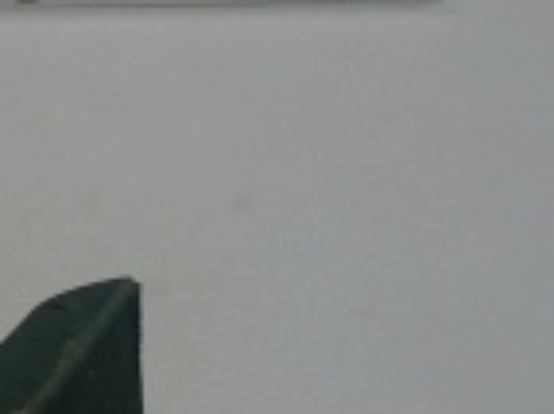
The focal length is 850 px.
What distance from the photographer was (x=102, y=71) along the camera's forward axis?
0.327 meters

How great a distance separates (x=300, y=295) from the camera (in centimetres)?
23.0

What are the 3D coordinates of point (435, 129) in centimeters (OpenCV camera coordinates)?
(5.5, -2.6, 28.8)

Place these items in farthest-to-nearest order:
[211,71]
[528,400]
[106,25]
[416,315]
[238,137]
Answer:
1. [106,25]
2. [211,71]
3. [238,137]
4. [416,315]
5. [528,400]

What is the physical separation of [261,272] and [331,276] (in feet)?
0.065

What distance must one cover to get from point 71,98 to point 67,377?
0.816ft

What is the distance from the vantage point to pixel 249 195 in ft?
0.872

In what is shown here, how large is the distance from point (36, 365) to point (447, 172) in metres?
0.207

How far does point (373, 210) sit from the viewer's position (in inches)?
10.10

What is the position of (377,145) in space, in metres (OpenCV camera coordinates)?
(0.034, -0.020, 0.283)

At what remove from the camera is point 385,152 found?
27.9cm

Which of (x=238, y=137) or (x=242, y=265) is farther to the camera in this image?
(x=238, y=137)

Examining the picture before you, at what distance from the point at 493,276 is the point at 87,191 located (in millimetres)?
128

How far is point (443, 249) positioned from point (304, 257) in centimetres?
4.0

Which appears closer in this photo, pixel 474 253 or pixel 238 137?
pixel 474 253

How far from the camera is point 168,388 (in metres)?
0.208

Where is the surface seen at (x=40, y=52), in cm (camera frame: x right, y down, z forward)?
(-9.1, -5.9, 33.9)

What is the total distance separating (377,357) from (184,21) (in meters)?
0.194

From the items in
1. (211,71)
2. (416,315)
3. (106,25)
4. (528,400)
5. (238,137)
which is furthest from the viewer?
(106,25)

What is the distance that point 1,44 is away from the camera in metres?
0.346

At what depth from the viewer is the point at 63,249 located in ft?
0.820

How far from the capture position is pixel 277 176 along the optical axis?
27.2cm
